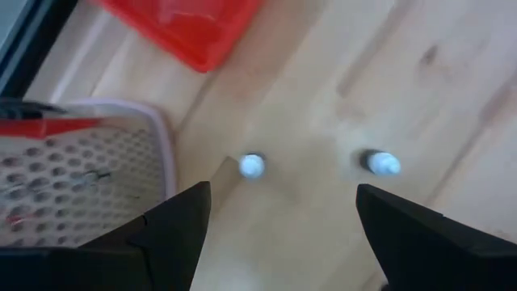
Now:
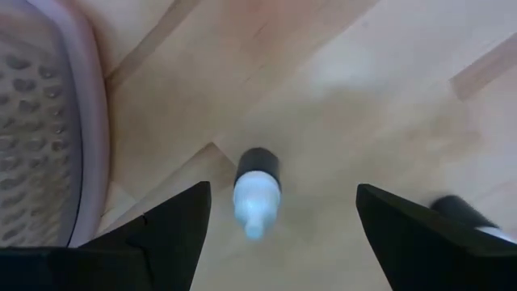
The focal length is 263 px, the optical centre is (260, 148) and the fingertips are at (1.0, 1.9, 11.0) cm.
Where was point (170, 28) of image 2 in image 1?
[198, 105]
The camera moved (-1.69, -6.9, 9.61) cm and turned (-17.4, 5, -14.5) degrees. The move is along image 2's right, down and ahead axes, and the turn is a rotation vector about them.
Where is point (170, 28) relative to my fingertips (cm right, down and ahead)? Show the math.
Same point in image 1: (198, 105)
Lens distortion: small
Corrected for the turn = (198, 105) rotated by (17.4, -5, 14.5) degrees = (190, -6)
Shift in y = -6 - 28 = -34 px
Pixels from centre = -6 - 148 = -154 px
Depth = (focal length · move down - pixels from centre · move ahead) / shift = (263 · (-6.9) - (-154) · 9.61) / (-34) = (-1814.7 - (-1479.94)) / (-34) = -334.76 / (-34) = 9.8 cm
Right of the camera = (x - centre x) · depth / focal length = (170 - 260) · 9.8 / 263 = -3.4 cm
Down from the camera = (y - centre y) · depth / focal length = (28 - 148) · 9.8 / 263 = -4.5 cm
From the fingertips = (right, down, depth) - fingertips = (-3.4, -4.5, 9.8) - (1.0, 1.9, 11.0) = (-4.4, -6.4, -1.2) cm
Between the fingers? no
